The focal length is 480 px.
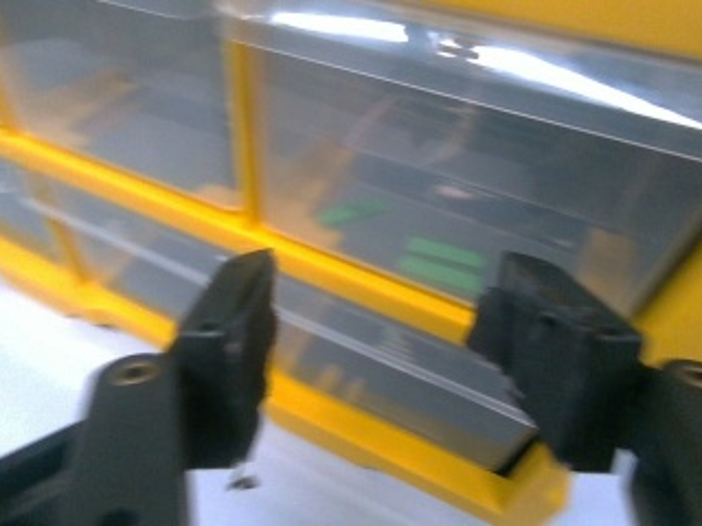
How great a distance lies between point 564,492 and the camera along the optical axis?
0.577 ft

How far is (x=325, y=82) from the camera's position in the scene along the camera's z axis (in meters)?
0.123

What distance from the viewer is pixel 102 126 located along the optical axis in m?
0.171

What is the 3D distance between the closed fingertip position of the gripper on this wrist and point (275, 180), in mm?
59

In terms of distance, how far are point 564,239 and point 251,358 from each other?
0.266ft

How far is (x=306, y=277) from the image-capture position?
0.164 metres

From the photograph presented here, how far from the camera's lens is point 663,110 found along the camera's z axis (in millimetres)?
87

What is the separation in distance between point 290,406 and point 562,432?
0.543 ft

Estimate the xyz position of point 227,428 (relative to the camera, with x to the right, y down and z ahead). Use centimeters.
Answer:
(-1.9, 2.6, 7.3)

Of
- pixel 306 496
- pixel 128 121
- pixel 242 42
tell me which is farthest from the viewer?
pixel 306 496

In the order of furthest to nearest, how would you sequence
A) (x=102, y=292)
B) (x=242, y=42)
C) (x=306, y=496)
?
1. (x=102, y=292)
2. (x=306, y=496)
3. (x=242, y=42)

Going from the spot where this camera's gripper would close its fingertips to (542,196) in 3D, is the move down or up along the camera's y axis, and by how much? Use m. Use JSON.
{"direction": "up", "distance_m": 0.023}

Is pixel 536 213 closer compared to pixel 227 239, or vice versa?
pixel 536 213

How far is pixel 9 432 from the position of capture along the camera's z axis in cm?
22.8

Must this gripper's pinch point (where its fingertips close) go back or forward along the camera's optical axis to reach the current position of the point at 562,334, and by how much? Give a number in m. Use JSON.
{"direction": "back", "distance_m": 0.036}

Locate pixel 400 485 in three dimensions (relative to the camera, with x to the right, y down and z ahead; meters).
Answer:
(0.023, 0.105, 0.226)

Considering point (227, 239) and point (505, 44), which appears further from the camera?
point (227, 239)

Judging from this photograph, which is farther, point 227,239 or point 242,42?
point 227,239

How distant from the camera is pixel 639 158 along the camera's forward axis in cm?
10.3

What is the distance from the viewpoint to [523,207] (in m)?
0.123

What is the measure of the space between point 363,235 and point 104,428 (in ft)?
0.350

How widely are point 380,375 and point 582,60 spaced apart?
0.471 ft

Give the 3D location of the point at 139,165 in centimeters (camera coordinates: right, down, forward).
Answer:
(-8.0, -3.7, 17.6)

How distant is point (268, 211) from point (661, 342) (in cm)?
11.9

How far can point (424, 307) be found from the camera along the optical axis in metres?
0.150

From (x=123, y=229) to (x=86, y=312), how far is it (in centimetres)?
9.8

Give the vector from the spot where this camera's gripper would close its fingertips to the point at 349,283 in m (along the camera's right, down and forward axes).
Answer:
(-0.006, 0.000, 0.044)
